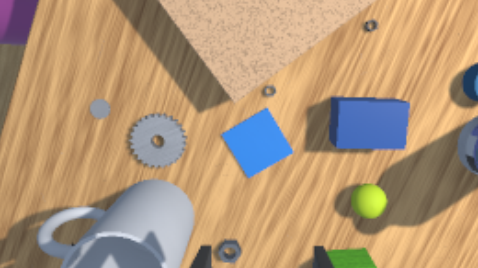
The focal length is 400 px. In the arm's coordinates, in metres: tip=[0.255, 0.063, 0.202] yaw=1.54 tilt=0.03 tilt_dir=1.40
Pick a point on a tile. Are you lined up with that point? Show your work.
Tile: at (258, 142)
Going straight down, the gripper lands at: (255, 146)
Gap right in the image ≈ 0.002 m
Gap up in the image ≈ 0.004 m
Image right, in the arm's axes = (cos(yaw), sin(yaw)) = (cos(1.54), sin(1.54)) = (0.031, 1.000)
Image up, in the arm's axes = (-sin(yaw), cos(yaw)) = (-1.000, 0.031)
Move = gap right * image right + gap up * image up = 0.002 * (0.031, 1.000) + 0.004 * (-1.000, 0.031) = (-0.004, 0.002) m
New position = tip + move = (0.255, 0.063) + (-0.004, 0.002) = (0.251, 0.065) m
Length of the move = sqrt((-0.004)^2 + 0.002^2) = 0.004 m
Lined up (within 0.02 m)? 0.004 < 0.02, so yes
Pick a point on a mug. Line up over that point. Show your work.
Mug: at (120, 267)
Going straight down, the gripper lands at: (255, 146)
Gap right in the image ≈ -0.118 m
Gap up in the image ≈ -0.098 m
Image right, in the arm's axes = (cos(yaw), sin(yaw)) = (cos(1.54), sin(1.54)) = (0.031, 1.000)
Image up, in the arm's axes = (-sin(yaw), cos(yaw)) = (-1.000, 0.031)
Move = gap right * image right + gap up * image up = -0.118 * (0.031, 1.000) + (-0.098) * (-1.000, 0.031) = (0.094, -0.121) m
New position = tip + move = (0.255, 0.063) + (0.094, -0.121) = (0.349, -0.058) m
Length of the move = sqrt(0.094^2 + (-0.121)^2) = 0.153 m
Lined up before the move (within 0.02 m)? 0.153 >= 0.02, so no
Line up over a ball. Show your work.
Ball: at (368, 201)
Going straight down, the gripper lands at: (255, 146)
Gap right in the image ≈ 0.098 m
Gap up in the image ≈ -0.043 m
Image right, in the arm's axes = (cos(yaw), sin(yaw)) = (cos(1.54), sin(1.54)) = (0.031, 1.000)
Image up, in the arm's axes = (-sin(yaw), cos(yaw)) = (-1.000, 0.031)
Move = gap right * image right + gap up * image up = 0.098 * (0.031, 1.000) + (-0.043) * (-1.000, 0.031) = (0.046, 0.097) m
New position = tip + move = (0.255, 0.063) + (0.046, 0.097) = (0.301, 0.160) m
Length of the move = sqrt(0.046^2 + 0.097^2) = 0.107 m
Lined up before the move (within 0.02 m)? 0.107 >= 0.02, so no
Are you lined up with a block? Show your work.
Block: at (368, 123)
Going straight down, the gripper lands at: (255, 146)
Gap right in the image ≈ 0.093 m
Gap up in the image ≈ 0.026 m
Image right, in the arm's axes = (cos(yaw), sin(yaw)) = (cos(1.54), sin(1.54)) = (0.031, 1.000)
Image up, in the arm's axes = (-sin(yaw), cos(yaw)) = (-1.000, 0.031)
Move = gap right * image right + gap up * image up = 0.093 * (0.031, 1.000) + 0.026 * (-1.000, 0.031) = (-0.023, 0.094) m
New position = tip + move = (0.255, 0.063) + (-0.023, 0.094) = (0.232, 0.157) m
Length of the move = sqrt((-0.023)^2 + 0.094^2) = 0.097 m
Lined up (within 0.02 m)? 0.097 >= 0.02, so no
